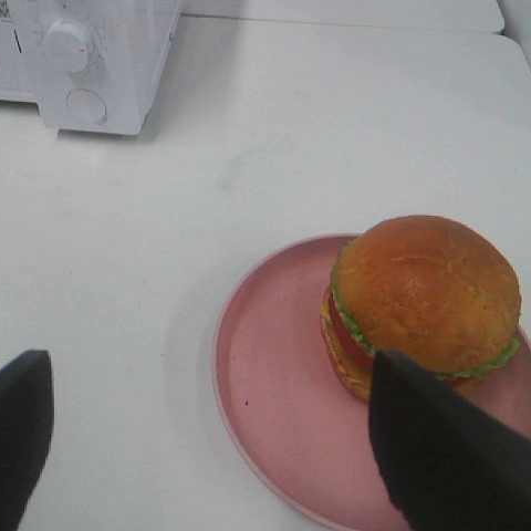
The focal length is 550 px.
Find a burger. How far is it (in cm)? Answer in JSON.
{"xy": [423, 304], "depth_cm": 28.5}
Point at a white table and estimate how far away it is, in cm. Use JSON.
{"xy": [193, 199], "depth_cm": 48.9}
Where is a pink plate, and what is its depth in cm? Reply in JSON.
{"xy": [280, 399], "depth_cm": 36.7}
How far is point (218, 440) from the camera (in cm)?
35.4
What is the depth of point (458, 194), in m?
0.494
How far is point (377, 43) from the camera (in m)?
0.645
